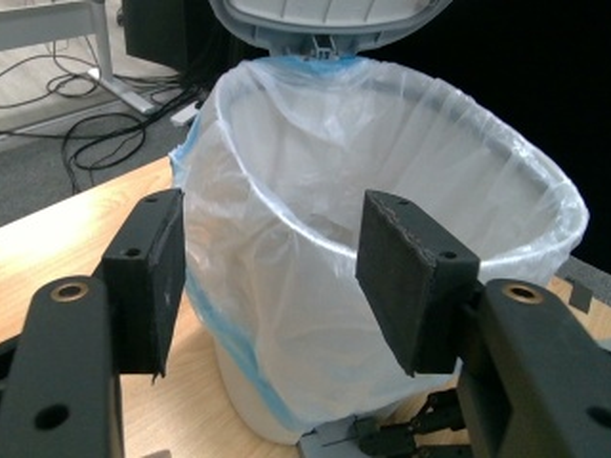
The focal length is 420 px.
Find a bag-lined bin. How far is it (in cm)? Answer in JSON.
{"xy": [277, 298], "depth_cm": 19.4}
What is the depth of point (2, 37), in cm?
163.9
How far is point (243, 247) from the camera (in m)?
0.206
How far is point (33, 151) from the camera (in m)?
1.607
